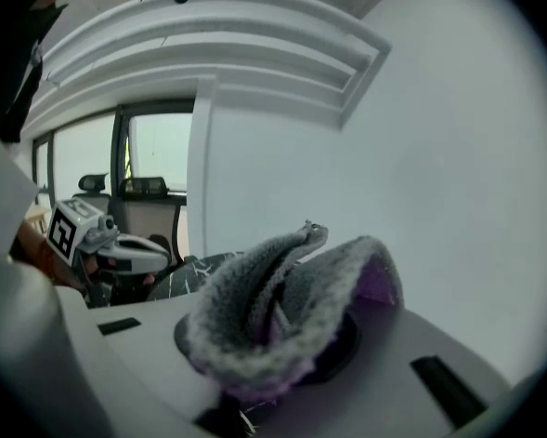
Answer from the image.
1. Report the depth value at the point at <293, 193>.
0.956 metres from the camera.
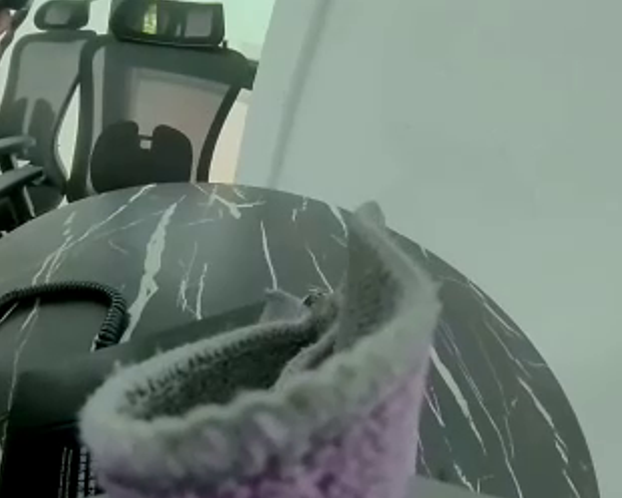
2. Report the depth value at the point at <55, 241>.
0.301 metres from the camera.
